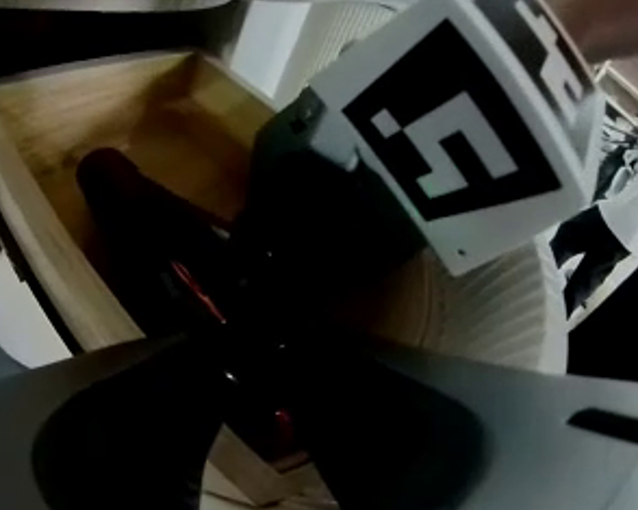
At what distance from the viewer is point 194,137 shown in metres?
0.313

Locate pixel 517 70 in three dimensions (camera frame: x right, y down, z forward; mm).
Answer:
(55, -46, 74)

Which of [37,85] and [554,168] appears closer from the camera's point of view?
[554,168]

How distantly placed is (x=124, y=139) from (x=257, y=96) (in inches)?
5.60

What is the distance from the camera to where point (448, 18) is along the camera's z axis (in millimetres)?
72

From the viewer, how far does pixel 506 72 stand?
0.074 meters

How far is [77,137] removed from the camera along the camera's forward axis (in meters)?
0.222

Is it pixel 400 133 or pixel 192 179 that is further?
pixel 192 179

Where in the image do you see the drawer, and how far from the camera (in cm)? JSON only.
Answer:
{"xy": [53, 172], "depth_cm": 21.9}

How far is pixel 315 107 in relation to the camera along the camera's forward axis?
153 mm

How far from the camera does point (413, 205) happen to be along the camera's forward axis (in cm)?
12.7

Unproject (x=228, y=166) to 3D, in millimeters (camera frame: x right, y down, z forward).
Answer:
(-92, -90, 317)

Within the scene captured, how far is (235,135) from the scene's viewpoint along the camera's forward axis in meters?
0.303

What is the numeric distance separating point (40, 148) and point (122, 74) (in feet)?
0.313

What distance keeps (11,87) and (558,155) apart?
0.958ft

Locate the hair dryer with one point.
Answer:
(133, 224)

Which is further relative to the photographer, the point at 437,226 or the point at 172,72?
the point at 172,72

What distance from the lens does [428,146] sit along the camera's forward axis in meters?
0.105

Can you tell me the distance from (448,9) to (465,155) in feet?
0.146
